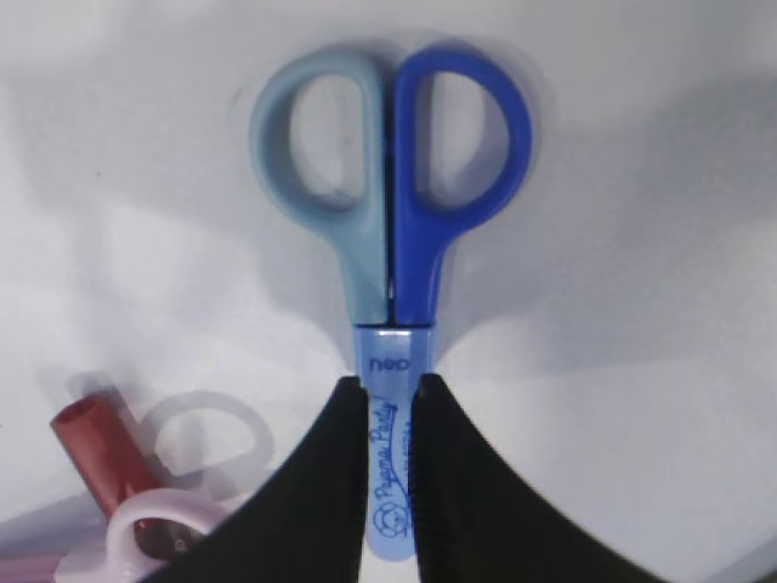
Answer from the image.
1. If I'm the end effector, what's the offset to the blue scissors from my fingertips?
0.1 in to the right, 1.1 in up and 0.5 in forward
